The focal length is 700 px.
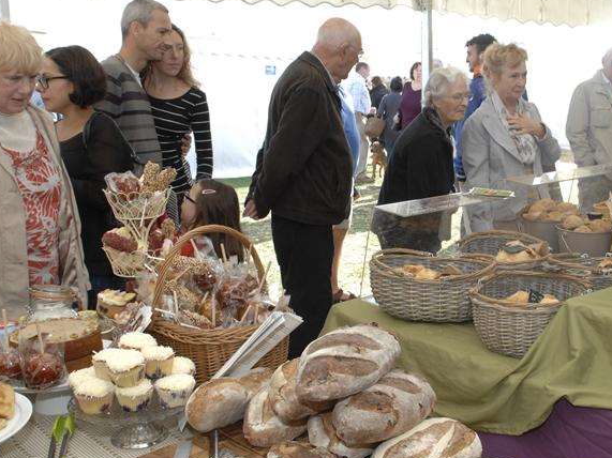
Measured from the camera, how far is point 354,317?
8.69 feet

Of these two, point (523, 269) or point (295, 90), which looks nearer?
point (523, 269)

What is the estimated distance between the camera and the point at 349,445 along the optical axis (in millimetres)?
1436

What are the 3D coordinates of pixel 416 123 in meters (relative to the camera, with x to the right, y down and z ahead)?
(0.61, -0.58, 3.79)

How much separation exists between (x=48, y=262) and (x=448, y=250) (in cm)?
153

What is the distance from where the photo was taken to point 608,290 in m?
2.10

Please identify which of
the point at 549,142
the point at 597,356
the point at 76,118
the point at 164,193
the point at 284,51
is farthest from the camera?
the point at 284,51

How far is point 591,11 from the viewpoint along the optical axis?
346 inches

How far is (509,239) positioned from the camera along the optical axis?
2.78 metres

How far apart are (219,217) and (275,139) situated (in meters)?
0.47

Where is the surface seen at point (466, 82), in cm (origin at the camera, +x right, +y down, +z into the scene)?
(88, -80, 375)

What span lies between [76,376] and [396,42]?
14.7 meters

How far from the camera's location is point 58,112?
3.38 m

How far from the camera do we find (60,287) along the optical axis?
2.34m

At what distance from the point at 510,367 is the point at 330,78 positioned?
1.96 m

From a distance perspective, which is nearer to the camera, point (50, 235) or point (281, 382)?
point (281, 382)

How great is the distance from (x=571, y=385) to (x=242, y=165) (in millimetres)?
11988

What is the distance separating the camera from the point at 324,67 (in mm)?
3548

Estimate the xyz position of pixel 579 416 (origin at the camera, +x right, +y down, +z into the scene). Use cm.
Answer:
(79, 55, 195)

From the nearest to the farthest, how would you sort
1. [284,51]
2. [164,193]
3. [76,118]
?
1. [164,193]
2. [76,118]
3. [284,51]

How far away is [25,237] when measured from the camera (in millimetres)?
2515

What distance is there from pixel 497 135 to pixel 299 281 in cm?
137
